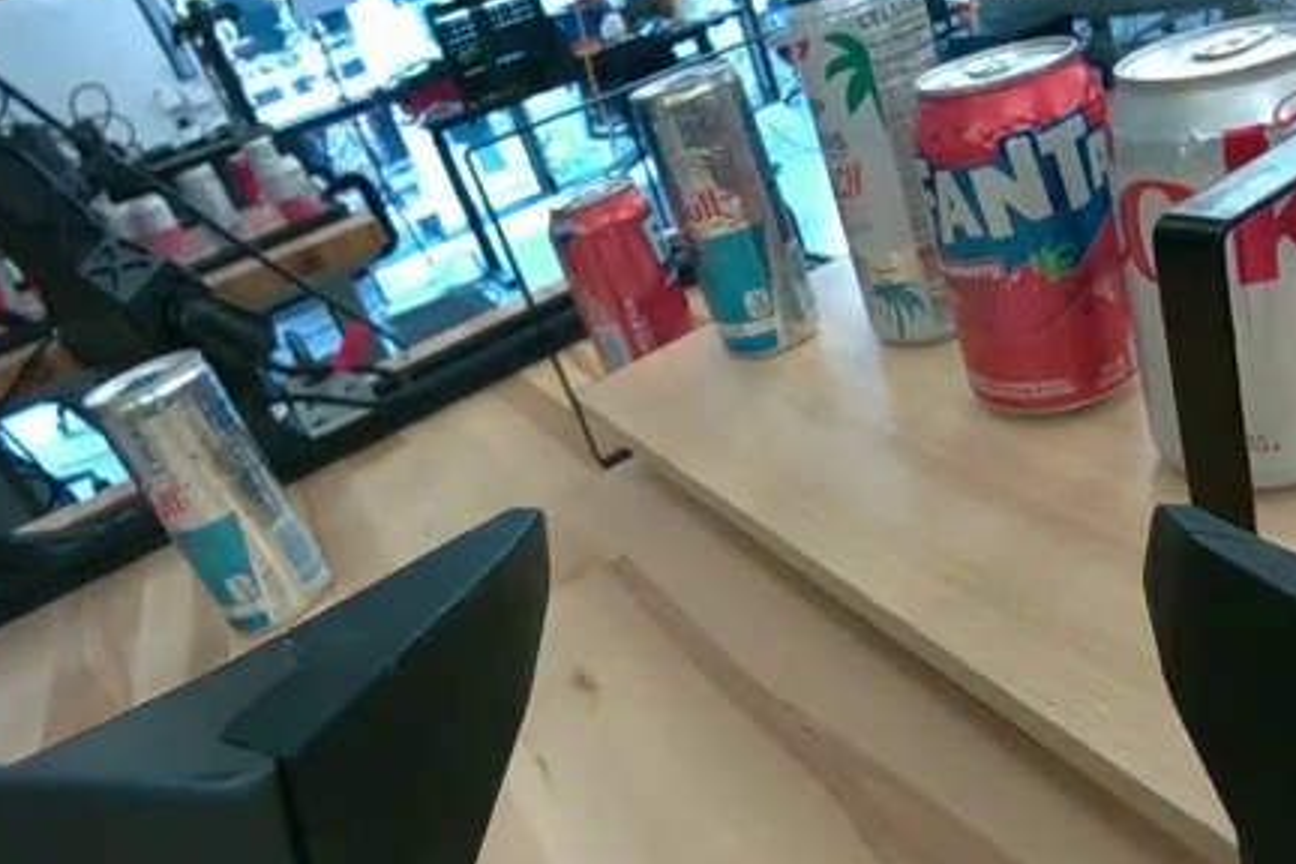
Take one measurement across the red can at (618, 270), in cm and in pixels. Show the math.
True size ≈ 5.8 cm
Edge pixels: (570, 289), (659, 255)
Apparent size = √((659 − 570)² + (289 − 255)²) = 95 px
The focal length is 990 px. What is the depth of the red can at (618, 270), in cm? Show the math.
Distance from the camera = focal length × true size ÷ apparent size = 990 × 5.8 ÷ 95 = 60.4 cm
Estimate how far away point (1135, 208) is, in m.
0.266
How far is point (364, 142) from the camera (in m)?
2.909
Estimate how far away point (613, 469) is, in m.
0.532
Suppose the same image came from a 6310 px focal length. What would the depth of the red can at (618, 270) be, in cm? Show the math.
Distance from the camera = focal length × true size ÷ apparent size = 6310 × 5.8 ÷ 95 = 385.2 cm
